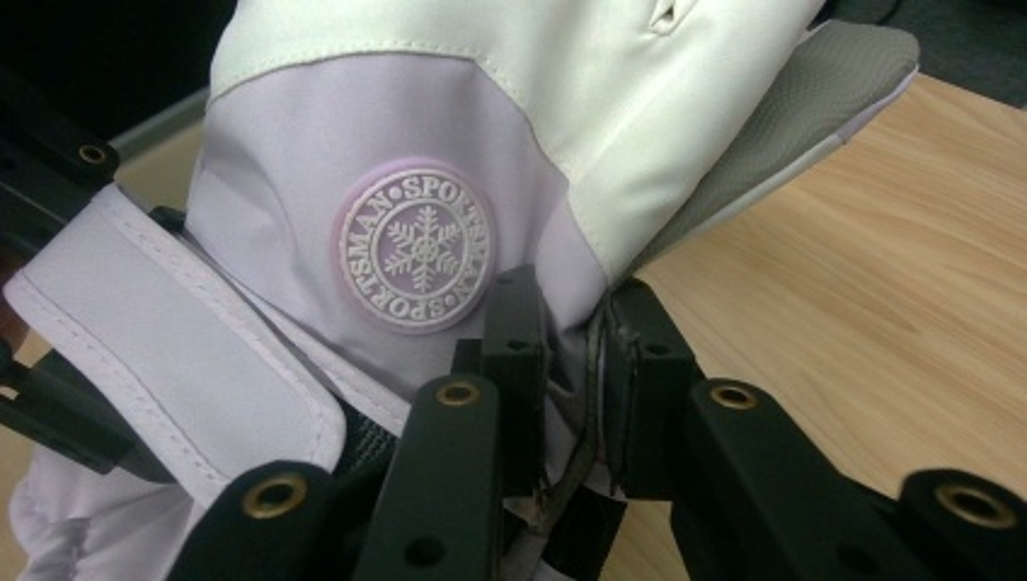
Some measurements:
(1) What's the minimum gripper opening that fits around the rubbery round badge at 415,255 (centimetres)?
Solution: 2.6
